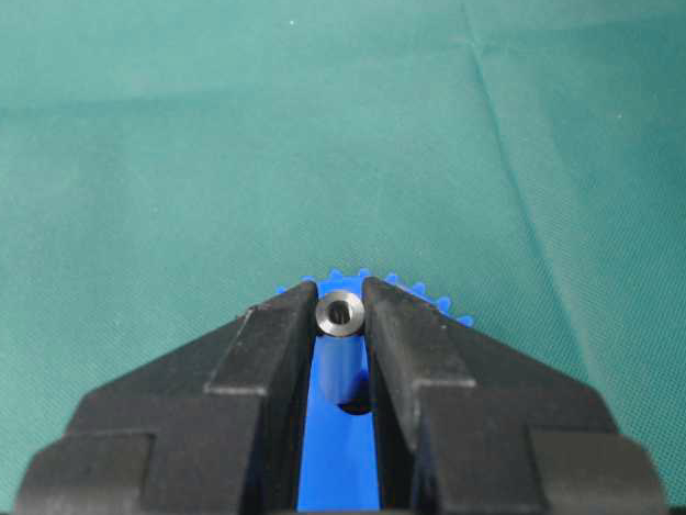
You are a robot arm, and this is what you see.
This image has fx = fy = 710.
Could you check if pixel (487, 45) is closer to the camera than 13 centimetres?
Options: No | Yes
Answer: No
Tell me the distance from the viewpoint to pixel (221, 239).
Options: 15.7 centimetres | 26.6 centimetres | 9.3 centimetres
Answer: 26.6 centimetres
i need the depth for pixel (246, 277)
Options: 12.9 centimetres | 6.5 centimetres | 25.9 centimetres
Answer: 25.9 centimetres
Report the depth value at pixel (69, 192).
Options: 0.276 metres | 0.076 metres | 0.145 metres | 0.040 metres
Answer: 0.276 metres
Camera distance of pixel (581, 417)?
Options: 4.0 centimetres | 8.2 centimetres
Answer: 8.2 centimetres
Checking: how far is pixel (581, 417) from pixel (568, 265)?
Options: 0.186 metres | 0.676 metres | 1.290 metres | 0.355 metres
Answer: 0.186 metres
